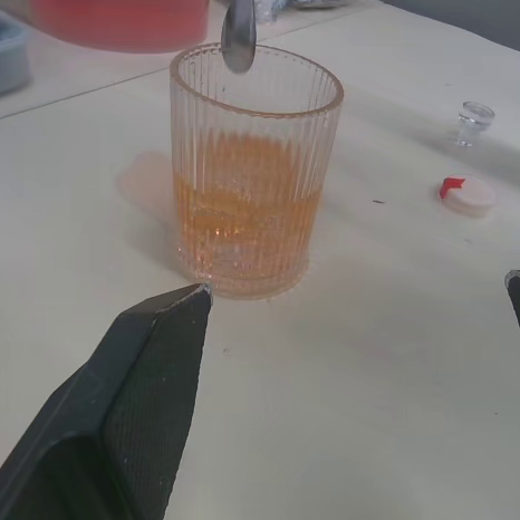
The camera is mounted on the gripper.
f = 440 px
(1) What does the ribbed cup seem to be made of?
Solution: Clear glass or plastic
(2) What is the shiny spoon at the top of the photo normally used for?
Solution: It is normally used for stirring or scooping food and drinks.
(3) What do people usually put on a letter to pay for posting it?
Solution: A postage stamp
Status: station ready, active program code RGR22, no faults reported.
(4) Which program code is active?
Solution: RGR22
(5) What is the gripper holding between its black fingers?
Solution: The gripper isn't holding anything; its fingers are open.
(6) width of the orange mix near column 247, row 196? [mm] Format: JSON
Solution: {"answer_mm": 62}
